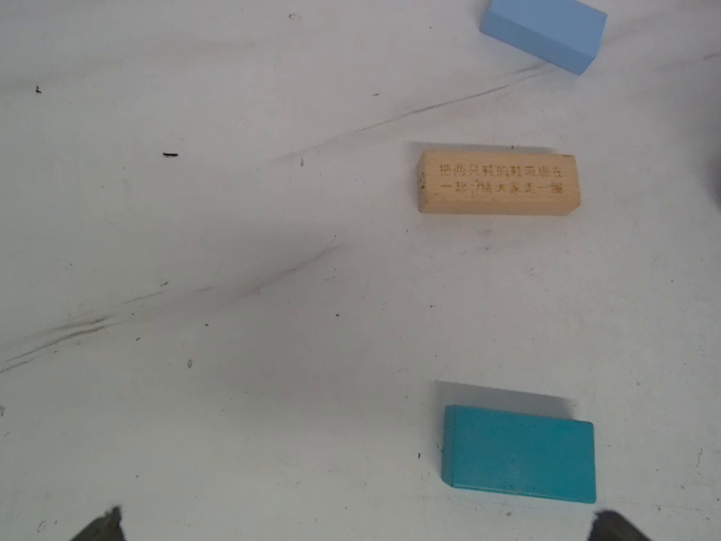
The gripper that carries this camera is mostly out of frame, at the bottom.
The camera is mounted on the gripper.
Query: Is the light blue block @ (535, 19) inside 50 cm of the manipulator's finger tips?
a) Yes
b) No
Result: a) Yes
